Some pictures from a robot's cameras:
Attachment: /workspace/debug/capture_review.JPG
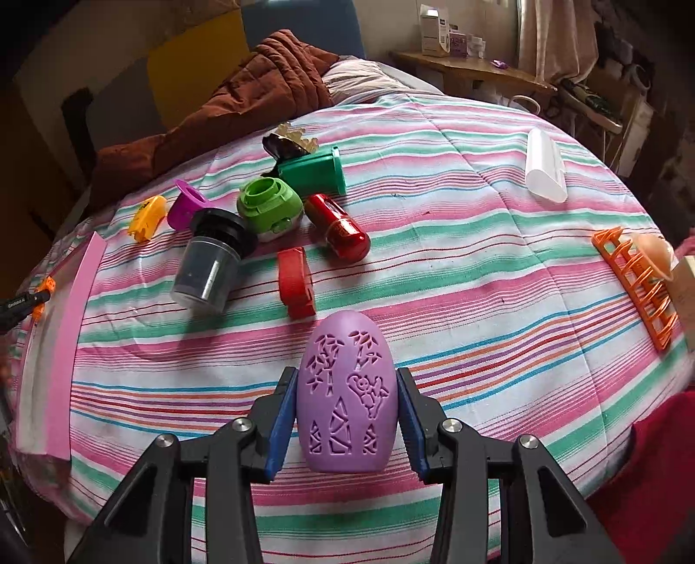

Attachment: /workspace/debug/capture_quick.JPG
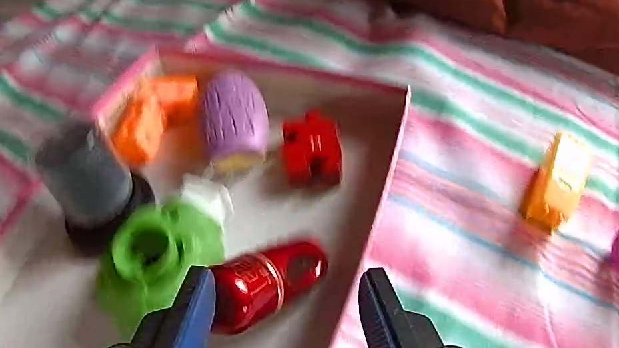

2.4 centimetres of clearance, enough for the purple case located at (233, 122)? no
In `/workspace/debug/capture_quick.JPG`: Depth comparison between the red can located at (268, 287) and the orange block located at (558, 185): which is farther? orange block
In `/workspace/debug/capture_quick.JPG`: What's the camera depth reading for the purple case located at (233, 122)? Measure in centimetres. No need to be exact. 23
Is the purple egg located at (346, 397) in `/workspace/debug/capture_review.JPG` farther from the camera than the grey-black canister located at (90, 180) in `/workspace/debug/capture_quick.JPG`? no
